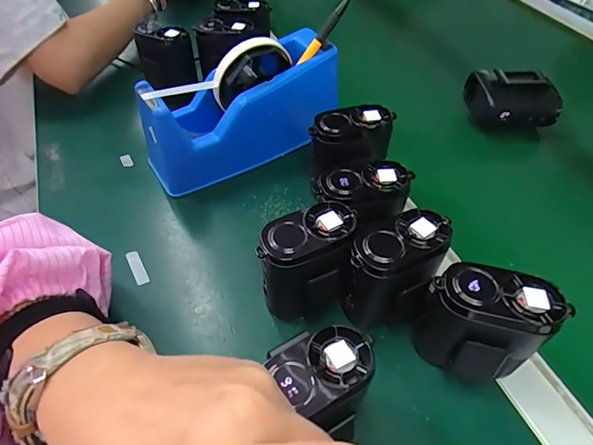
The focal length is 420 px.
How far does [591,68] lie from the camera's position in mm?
886

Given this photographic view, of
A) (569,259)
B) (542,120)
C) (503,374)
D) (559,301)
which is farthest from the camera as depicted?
(569,259)

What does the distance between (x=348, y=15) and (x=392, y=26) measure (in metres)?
0.176

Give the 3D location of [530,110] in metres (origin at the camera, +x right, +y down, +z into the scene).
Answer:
(0.254, -0.122, 0.475)

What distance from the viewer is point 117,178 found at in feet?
1.392

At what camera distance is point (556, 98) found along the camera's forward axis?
0.469 meters

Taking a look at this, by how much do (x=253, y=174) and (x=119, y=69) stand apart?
29.6cm

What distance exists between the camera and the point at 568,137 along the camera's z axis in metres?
0.993

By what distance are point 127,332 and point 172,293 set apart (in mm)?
128

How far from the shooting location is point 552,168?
104.5 cm

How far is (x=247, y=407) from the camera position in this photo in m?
0.140

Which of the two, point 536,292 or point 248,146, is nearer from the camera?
point 536,292

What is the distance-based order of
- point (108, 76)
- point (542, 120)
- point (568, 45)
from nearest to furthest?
point (542, 120) < point (108, 76) < point (568, 45)

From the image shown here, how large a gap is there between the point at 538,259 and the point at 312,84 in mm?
958

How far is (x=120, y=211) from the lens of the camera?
1.296 ft

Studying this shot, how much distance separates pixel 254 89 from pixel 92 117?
0.243 meters

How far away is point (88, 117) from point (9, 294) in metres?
0.338

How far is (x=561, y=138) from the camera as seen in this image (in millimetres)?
993

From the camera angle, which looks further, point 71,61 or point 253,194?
point 71,61

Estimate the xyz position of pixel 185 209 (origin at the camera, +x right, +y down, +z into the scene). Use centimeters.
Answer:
(-10.8, -1.2, 39.8)

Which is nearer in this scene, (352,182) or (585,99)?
(352,182)

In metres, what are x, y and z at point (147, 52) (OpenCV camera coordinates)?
(-0.173, -0.196, 0.475)

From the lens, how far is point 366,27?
1.452m
